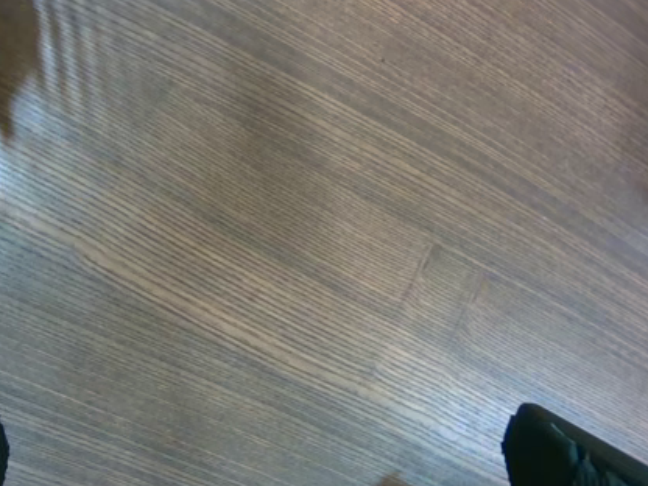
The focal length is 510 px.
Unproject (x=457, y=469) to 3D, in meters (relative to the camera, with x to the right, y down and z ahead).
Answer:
(0.072, 0.124, 0.284)

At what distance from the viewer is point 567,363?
0.314 meters

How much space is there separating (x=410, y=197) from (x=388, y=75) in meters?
0.068

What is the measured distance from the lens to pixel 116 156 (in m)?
0.234

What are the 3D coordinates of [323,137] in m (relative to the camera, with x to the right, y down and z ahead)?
(-0.001, -0.056, 0.272)

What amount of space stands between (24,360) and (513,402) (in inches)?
10.25

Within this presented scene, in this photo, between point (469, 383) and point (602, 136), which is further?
point (602, 136)

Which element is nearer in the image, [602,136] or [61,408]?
[61,408]

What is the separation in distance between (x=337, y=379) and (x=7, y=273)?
0.555 ft

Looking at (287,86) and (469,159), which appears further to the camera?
(469,159)

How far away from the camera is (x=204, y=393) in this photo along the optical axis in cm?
24.1

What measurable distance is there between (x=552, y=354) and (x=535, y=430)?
0.242 meters

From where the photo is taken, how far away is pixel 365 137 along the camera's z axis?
280mm

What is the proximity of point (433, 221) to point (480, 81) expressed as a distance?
8.8 cm

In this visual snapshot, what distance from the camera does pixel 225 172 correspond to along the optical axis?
9.93 inches

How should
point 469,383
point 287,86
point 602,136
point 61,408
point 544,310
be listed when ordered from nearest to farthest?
point 61,408
point 287,86
point 469,383
point 544,310
point 602,136

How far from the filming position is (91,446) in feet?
0.726

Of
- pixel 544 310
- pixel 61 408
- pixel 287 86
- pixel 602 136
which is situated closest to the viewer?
pixel 61 408

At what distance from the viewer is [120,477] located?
0.738 feet

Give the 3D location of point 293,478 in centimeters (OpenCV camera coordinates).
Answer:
(-1.6, 12.0, 25.3)

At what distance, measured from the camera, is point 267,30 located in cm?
26.5

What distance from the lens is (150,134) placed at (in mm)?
241

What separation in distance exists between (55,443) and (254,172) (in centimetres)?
16.1
